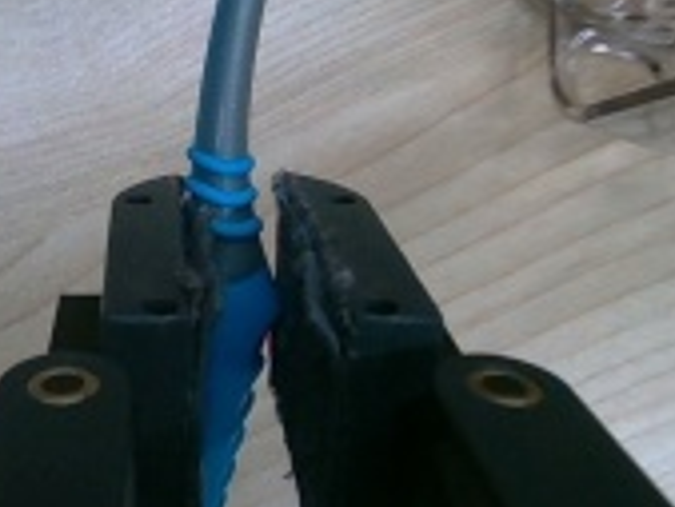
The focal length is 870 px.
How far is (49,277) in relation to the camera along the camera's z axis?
15.8 cm

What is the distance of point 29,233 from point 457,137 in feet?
0.287

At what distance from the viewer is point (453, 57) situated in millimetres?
185

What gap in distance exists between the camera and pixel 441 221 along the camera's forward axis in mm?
180

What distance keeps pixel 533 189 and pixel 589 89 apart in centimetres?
2.5

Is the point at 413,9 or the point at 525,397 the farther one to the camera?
the point at 413,9

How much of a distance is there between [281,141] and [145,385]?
10.2 centimetres

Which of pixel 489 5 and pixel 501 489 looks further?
pixel 489 5

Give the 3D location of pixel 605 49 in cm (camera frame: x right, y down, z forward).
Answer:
(4.6, -3.6, 16.4)

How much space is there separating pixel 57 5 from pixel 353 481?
122mm

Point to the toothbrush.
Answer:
[241,97]

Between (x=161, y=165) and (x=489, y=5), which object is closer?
(x=161, y=165)

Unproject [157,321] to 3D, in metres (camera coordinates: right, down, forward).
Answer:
(-0.016, 0.006, 0.076)

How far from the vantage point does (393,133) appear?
17.9cm

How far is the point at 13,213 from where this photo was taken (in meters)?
0.158

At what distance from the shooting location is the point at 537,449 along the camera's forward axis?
7.0cm

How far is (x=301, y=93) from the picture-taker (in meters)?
0.176

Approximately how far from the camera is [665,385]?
0.187 m
